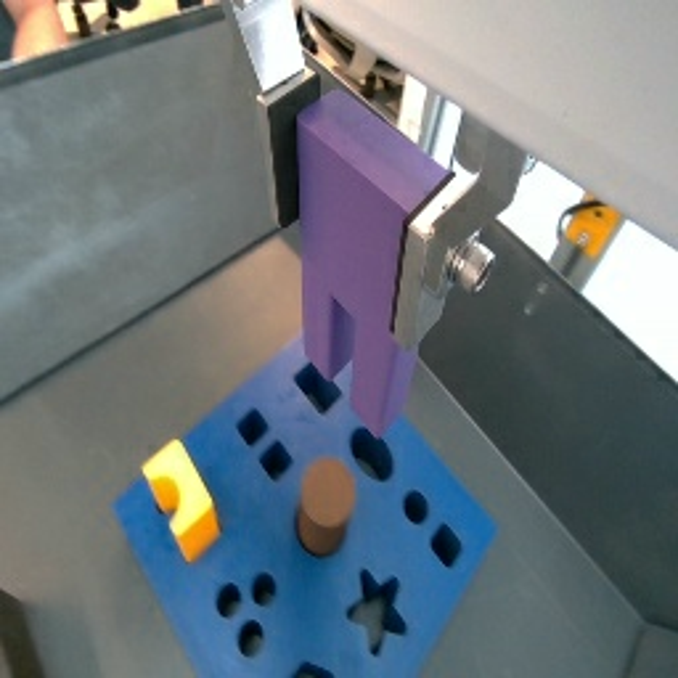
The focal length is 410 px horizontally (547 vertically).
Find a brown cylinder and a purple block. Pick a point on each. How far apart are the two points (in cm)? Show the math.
Brown cylinder: at (329, 488), depth ≈ 30.2 cm
Purple block: at (361, 181), depth ≈ 12.3 cm
Gap across the image ≈ 11.8 cm
Depth gap = 30.2 − 12.3 = 17.9 cm
Straight-line distance = √(gap across the image² + depth gap²) = √(11.8² + 17.9²) = 21.4 cm
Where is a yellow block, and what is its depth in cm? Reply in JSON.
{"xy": [178, 485], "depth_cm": 29.2}
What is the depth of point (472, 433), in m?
0.45
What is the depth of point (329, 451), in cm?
37.0
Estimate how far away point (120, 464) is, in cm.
39.5
